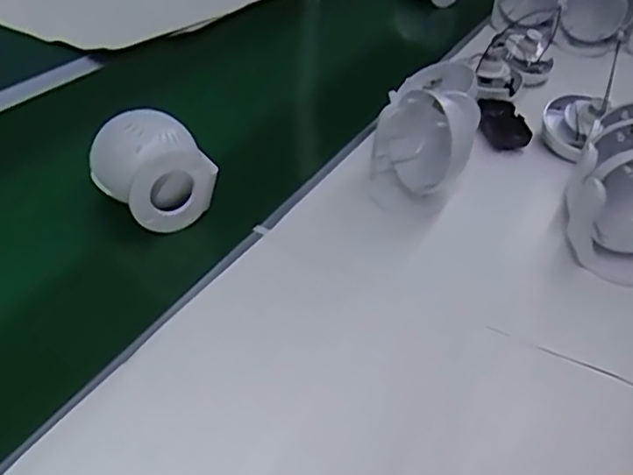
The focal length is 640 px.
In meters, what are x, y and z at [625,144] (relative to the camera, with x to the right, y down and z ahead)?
(0.317, -0.096, 0.661)

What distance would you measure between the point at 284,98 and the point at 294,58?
114 mm

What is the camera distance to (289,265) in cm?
67.6

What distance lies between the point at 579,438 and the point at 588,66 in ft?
2.130

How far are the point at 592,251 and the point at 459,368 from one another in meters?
0.191

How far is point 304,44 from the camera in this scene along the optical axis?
1494 mm

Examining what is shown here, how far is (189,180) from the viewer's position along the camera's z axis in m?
0.638

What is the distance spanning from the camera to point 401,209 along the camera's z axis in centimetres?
71.0

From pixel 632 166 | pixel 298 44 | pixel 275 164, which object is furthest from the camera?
pixel 275 164

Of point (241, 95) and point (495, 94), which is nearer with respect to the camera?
point (495, 94)

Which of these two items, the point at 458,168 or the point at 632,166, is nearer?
the point at 632,166

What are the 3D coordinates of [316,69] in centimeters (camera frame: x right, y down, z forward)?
(-0.1, -39.8, 152.9)

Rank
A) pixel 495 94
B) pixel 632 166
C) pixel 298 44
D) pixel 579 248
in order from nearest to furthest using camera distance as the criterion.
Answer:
pixel 632 166 → pixel 579 248 → pixel 495 94 → pixel 298 44

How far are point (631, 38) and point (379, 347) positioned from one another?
706mm

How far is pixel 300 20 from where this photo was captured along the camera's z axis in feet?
4.782

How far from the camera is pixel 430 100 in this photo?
2.220 ft

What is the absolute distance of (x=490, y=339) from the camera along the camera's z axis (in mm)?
583

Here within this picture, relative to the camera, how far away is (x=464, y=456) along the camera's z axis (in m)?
0.649

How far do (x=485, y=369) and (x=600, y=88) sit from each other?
62.4 centimetres

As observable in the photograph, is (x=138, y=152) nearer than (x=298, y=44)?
Yes

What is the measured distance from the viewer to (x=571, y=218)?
67.3 centimetres

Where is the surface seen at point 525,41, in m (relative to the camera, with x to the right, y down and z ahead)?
(0.316, -0.296, 0.973)

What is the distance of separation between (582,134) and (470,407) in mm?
390
